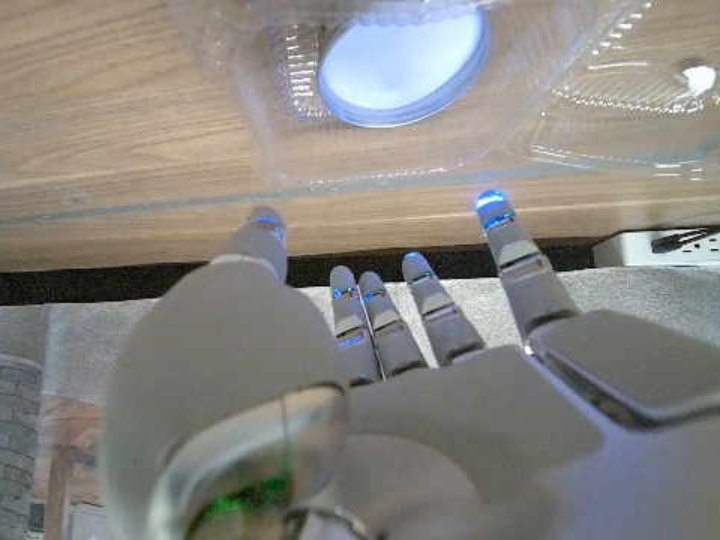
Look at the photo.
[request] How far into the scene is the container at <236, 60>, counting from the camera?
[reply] around 19cm
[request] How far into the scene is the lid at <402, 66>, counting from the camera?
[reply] around 20cm
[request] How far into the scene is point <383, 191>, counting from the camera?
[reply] around 36cm
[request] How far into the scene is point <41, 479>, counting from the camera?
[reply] around 53cm
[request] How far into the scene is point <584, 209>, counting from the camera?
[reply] around 43cm
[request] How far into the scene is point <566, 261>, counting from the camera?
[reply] around 57cm
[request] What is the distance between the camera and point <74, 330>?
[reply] around 58cm
